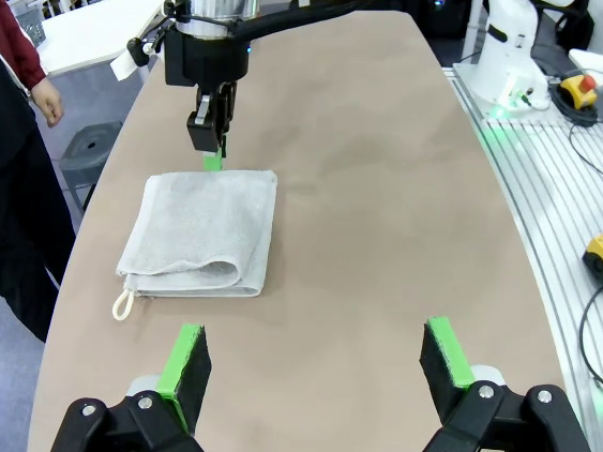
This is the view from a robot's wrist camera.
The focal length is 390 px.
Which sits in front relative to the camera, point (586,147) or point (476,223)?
point (476,223)
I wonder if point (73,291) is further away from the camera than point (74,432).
yes
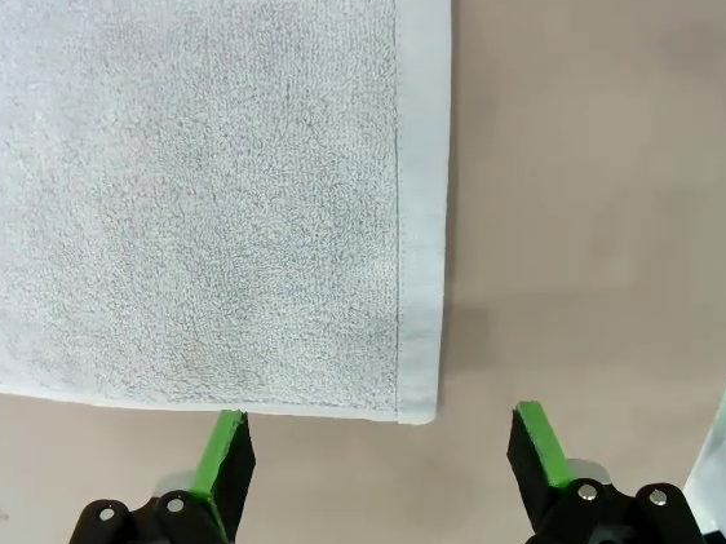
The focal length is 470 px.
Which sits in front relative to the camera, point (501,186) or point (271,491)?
point (501,186)
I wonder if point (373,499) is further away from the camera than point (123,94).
yes
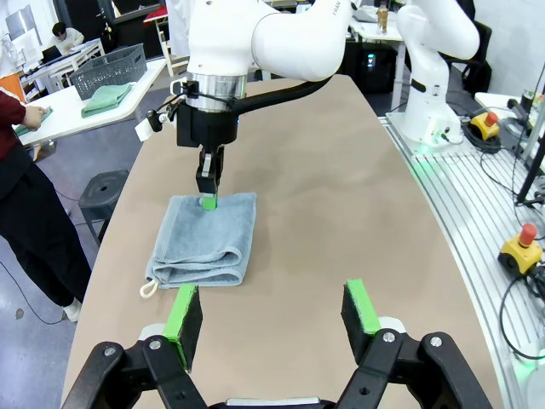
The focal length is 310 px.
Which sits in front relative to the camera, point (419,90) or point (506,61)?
point (419,90)
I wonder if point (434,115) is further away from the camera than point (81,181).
no
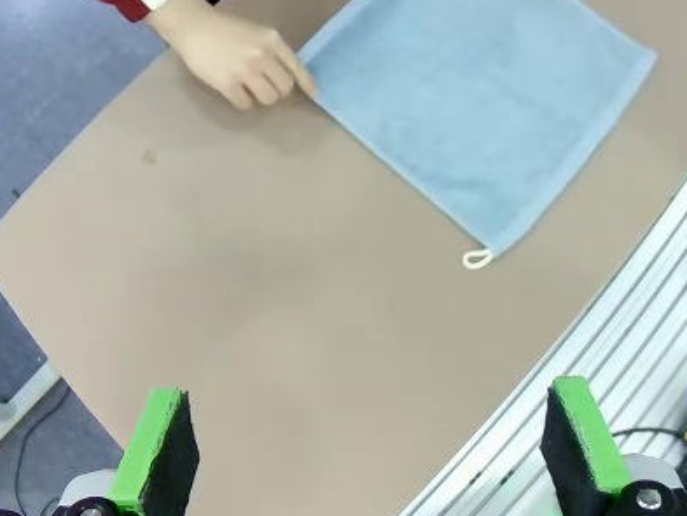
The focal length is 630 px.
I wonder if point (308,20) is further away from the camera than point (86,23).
no
